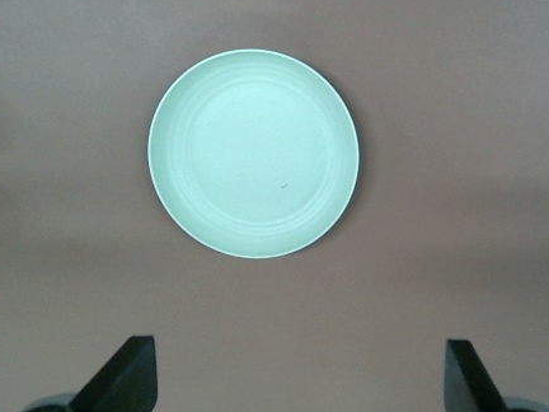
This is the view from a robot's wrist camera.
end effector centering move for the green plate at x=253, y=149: Left by 3.1 in, up by 1.5 in.
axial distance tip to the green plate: 15.2 in.
